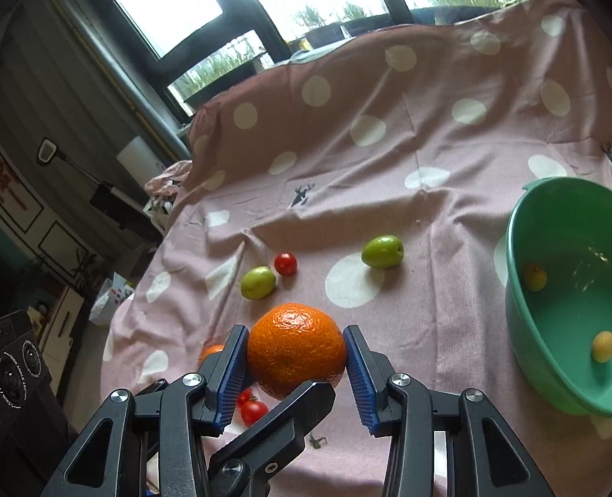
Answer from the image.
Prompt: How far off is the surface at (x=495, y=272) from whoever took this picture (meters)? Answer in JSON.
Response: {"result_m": 0.195}

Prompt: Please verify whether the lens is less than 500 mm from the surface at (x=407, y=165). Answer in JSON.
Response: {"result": true}

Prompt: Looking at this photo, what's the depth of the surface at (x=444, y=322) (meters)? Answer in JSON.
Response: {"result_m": 0.180}

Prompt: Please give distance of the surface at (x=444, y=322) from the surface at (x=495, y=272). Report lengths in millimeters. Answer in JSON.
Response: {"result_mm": 79}

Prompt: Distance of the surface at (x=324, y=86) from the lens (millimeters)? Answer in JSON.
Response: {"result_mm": 472}

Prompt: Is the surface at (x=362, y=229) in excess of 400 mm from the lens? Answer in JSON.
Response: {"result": false}

